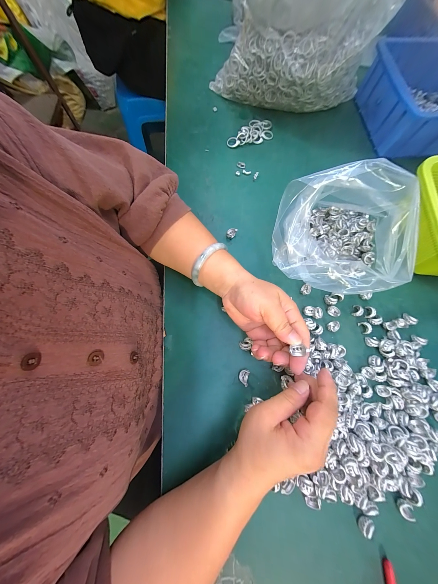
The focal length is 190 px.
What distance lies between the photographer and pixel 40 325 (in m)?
0.143

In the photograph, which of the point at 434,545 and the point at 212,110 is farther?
the point at 212,110

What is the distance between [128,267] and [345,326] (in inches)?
12.69

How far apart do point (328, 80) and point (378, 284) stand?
14.21 inches

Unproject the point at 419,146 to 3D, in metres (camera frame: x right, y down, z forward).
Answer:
(0.397, -0.287, 0.371)

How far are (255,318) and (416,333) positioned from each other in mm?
279

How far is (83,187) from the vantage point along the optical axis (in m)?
0.176

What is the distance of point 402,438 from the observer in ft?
0.768

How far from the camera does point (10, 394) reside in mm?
131

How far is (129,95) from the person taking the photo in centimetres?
74.1

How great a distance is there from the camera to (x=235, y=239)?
0.323m

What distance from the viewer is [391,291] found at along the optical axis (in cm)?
30.6

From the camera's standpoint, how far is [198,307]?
28.9 centimetres

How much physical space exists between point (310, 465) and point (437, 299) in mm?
346

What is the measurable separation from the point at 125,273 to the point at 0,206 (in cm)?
10.8

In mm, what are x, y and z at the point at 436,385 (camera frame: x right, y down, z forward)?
(300, 129, 259)

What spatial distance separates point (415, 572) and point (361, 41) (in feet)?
2.303

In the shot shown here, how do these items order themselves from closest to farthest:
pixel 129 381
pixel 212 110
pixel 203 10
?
pixel 129 381
pixel 212 110
pixel 203 10

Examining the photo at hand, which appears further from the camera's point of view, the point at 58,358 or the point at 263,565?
the point at 263,565

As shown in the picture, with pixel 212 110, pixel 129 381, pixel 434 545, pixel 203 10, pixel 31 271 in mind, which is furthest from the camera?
pixel 203 10

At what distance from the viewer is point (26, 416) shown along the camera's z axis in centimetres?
13.3

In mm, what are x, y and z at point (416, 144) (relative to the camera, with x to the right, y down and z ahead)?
(383, -286, 364)

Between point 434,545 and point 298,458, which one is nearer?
point 298,458
